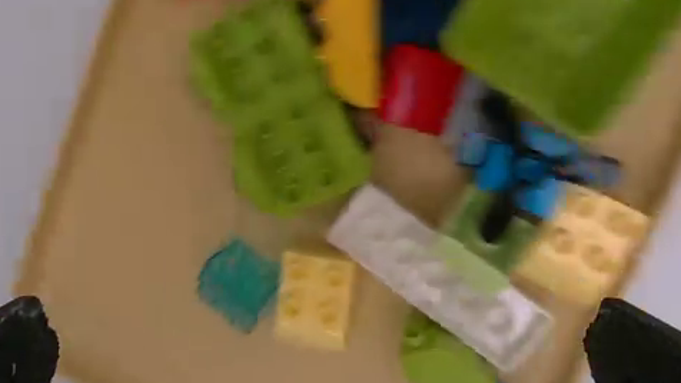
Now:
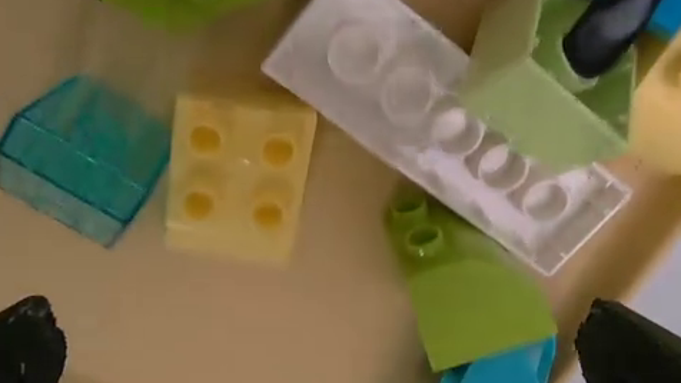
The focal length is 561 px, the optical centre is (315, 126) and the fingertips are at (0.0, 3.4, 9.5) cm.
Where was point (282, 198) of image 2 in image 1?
[336, 308]
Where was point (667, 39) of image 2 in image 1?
[541, 222]
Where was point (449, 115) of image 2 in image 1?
[430, 265]
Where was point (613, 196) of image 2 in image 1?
[544, 322]
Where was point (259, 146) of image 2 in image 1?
[324, 279]
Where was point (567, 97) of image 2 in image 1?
[473, 256]
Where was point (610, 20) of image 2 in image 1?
[501, 212]
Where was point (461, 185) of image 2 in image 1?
[445, 309]
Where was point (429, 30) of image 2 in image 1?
[412, 219]
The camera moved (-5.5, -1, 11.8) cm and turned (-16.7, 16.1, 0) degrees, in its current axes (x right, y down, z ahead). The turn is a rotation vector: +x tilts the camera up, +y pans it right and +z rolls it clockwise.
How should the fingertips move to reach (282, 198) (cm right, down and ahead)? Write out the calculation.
Match in image 1: (336, 308)
Lens distortion: small
With the camera's turn undone = (336, 308) rotated by (16.7, -16.1, 0) degrees = (177, 140)
Shift in x = 177 - 282 = -105 px
Pixels from centre = 177 - 315 = -138 px
Depth = (focal length · move right - pixels from centre · move ahead) / shift = (561 · (-5.5) - (-138) · 11.8) / (-105) = (-3085.5 - (-1628.4)) / (-105) = -1457.1 / (-105) = 13.9 cm
Right of the camera = (x - centre x) · depth / focal length = (282 - 315) · 13.9 / 561 = -0.8 cm
Down from the camera = (y - centre y) · depth / focal length = (198 - 126) · 13.9 / 561 = 1.8 cm
Offset = (right, down, depth) - fingertips = (-0.8, 1.8, 13.9) - (0.0, 3.4, 9.5) = (-0.8, -1.6, 4.4) cm
Would closing now pinch that exact spot? no
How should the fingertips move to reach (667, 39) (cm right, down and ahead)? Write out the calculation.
Match in image 1: (541, 222)
Lens distortion: small
With the camera's turn undone = (541, 222) rotated by (16.7, -16.1, 0) degrees = (371, 55)
Shift in x = 371 - 667 = -296 px
Pixels from centre = 371 - 315 = 56 px
Depth = (focal length · move right - pixels from centre · move ahead) / shift = (561 · (-5.5) - 56 · 11.8) / (-296) = (-3085.5 - 660.8) / (-296) = -3746.3 / (-296) = 12.7 cm
Right of the camera = (x - centre x) · depth / focal length = (667 - 315) · 12.7 / 561 = 8.0 cm
Down from the camera = (y - centre y) · depth / focal length = (39 - 126) · 12.7 / 561 = -2.0 cm
Offset = (right, down, depth) - fingertips = (8.0, -2.0, 12.7) - (0.0, 3.4, 9.5) = (8.0, -5.4, 3.2) cm
Would closing now pinch that exact spot? no
